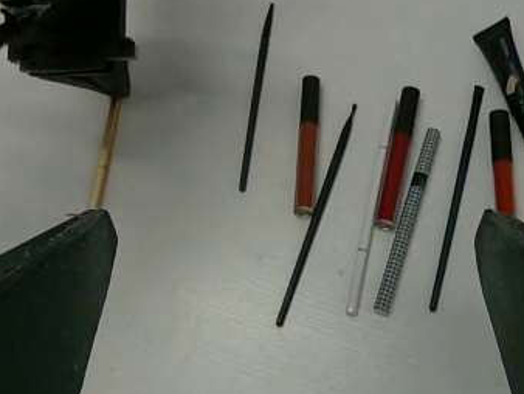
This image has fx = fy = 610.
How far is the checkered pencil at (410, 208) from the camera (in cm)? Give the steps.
True span ~ 12.7 cm
Opposite edges: (380, 313), (433, 129)
Apparent span = sqrt((433 - 380)**2 + (313 - 129)**2) = 191 px
Distance from the camera = focal length * true span / apparent span = 610 * 12.7 / 191 = 40.6 cm
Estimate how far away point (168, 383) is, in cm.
36.0
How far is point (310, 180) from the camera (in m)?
0.40
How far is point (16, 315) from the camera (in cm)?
10.0
